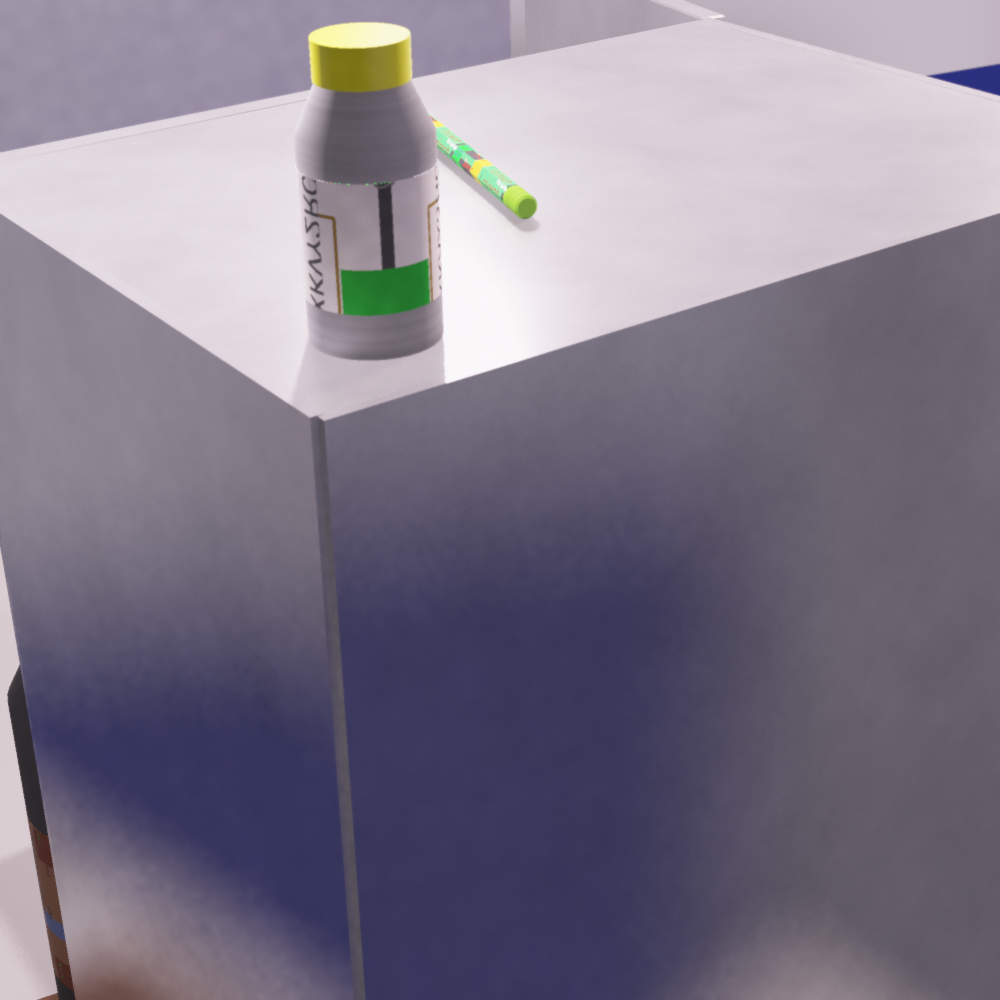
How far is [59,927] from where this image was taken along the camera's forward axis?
109.3 cm

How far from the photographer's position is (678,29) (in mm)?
943

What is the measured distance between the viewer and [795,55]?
893mm

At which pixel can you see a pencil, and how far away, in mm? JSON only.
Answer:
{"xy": [485, 173], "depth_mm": 717}

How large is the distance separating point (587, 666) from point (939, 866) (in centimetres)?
27.2

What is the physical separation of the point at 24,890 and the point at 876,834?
2.238 ft

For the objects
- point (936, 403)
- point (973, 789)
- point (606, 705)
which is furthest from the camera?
point (973, 789)

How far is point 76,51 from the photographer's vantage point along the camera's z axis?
4065 millimetres

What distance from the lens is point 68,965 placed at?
110.4 cm

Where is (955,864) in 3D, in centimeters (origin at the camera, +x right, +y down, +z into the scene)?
(20.6, 16.5, 84.2)

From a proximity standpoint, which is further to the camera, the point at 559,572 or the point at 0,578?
the point at 0,578

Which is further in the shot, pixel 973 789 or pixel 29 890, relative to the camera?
pixel 29 890

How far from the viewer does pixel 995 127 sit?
782mm

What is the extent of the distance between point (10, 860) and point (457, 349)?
0.832m

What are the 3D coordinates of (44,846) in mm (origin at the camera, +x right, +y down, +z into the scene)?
(-260, 198, 1066)

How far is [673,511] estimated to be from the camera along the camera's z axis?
0.643 m

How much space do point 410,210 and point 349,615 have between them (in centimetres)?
12.5

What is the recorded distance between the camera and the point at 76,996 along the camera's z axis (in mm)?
973
